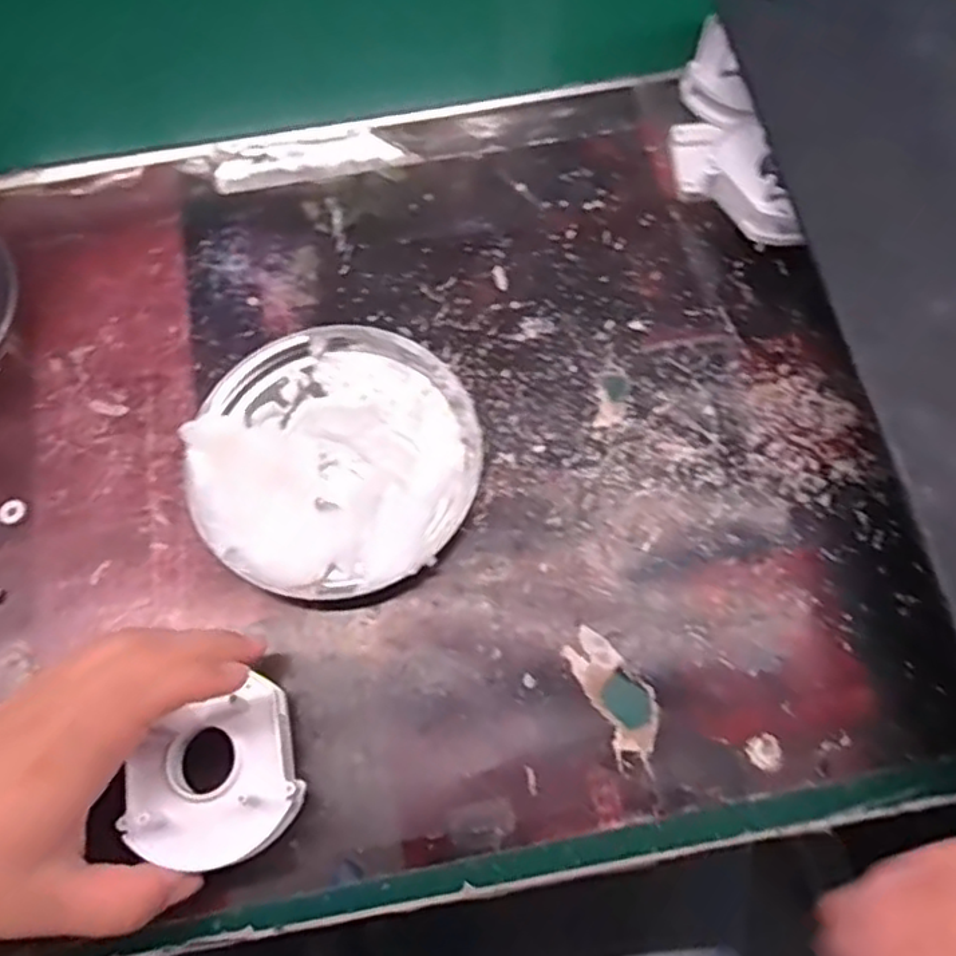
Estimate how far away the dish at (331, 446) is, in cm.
35.7
